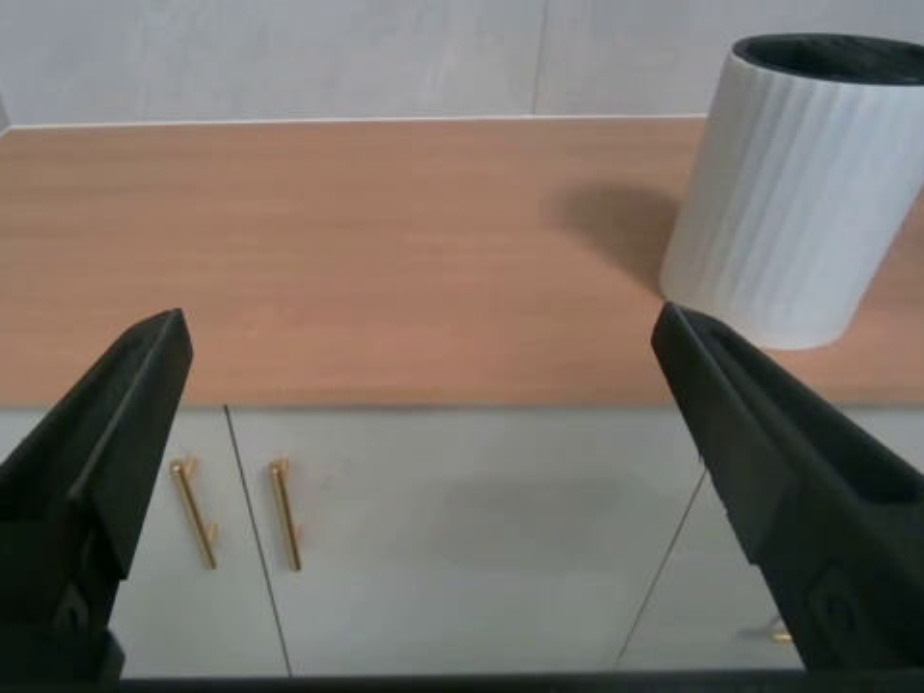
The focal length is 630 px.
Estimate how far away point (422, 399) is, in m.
0.464
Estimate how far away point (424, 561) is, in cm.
63.8
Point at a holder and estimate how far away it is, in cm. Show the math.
Location: (824, 183)
Edges: (707, 123), (901, 222)
Size in pixels = √((901 − 707)² + (222 − 123)²) = 218 px
Physical size ≈ 14.5 cm
Depth = focal length × physical size ÷ size in pixels = 630 × 14.5 ÷ 218 = 41.9 cm
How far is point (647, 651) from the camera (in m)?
0.732
